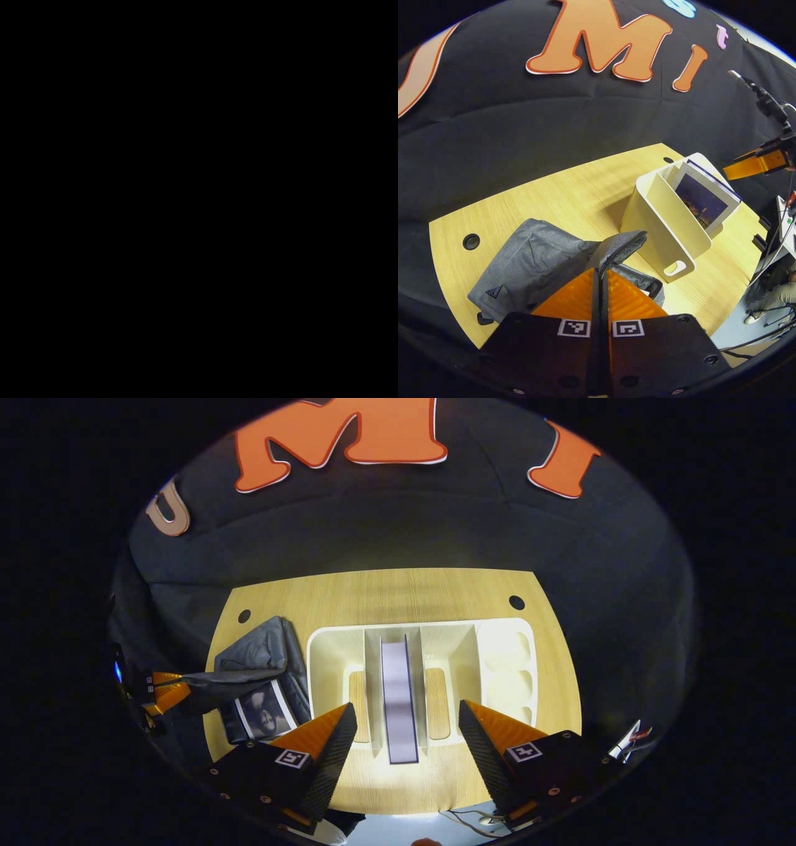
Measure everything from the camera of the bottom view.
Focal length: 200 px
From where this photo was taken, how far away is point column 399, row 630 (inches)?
11.0 inches
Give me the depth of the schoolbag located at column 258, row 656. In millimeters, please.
367 millimeters
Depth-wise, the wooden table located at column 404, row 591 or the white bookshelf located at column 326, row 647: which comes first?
the white bookshelf
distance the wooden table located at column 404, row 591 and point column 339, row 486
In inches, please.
13.4 inches
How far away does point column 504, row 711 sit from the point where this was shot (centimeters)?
23.7 centimeters
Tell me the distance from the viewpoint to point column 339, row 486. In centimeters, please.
23.6 centimeters
